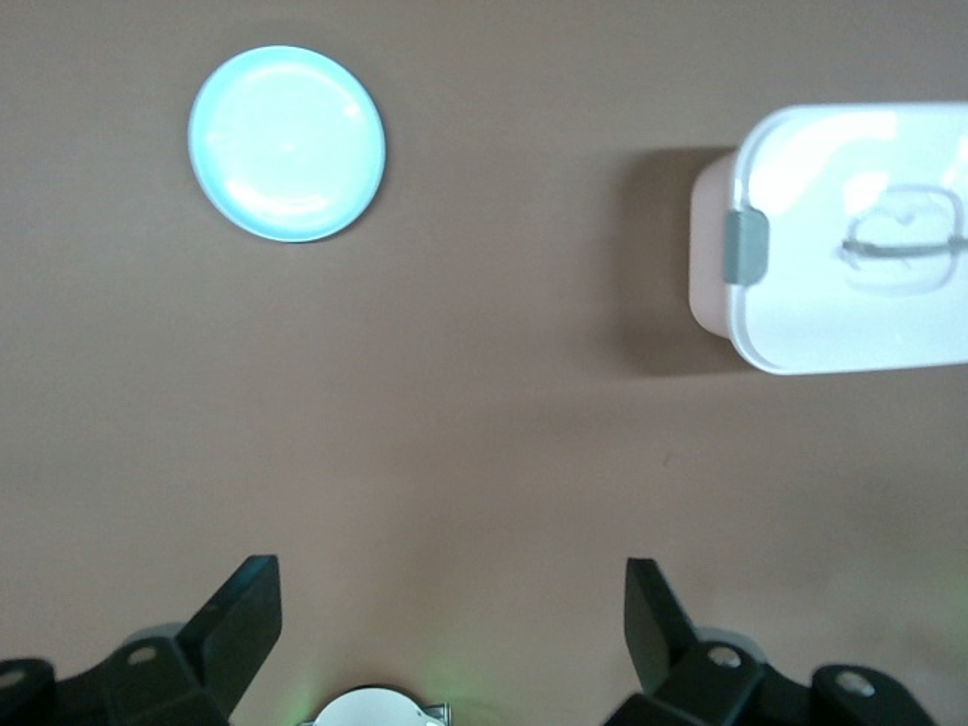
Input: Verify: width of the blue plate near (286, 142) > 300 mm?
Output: No.
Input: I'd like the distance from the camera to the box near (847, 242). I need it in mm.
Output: 531 mm from the camera.
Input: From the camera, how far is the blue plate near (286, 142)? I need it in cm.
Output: It's about 58.7 cm away.
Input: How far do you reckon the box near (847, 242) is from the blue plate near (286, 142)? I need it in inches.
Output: They're about 21.5 in apart.
